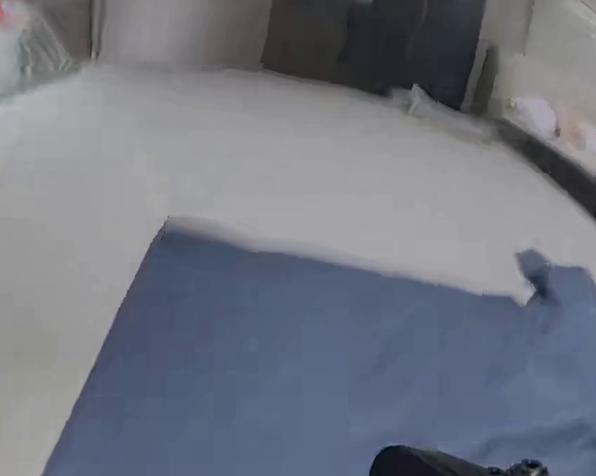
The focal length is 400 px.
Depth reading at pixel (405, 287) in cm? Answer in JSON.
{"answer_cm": 39.5}
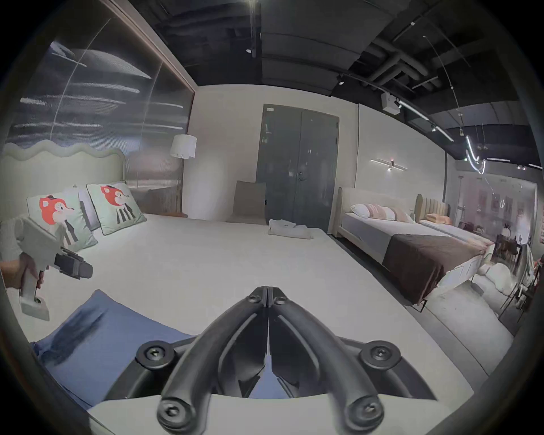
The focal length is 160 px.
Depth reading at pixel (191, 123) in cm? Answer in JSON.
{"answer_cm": 241.7}
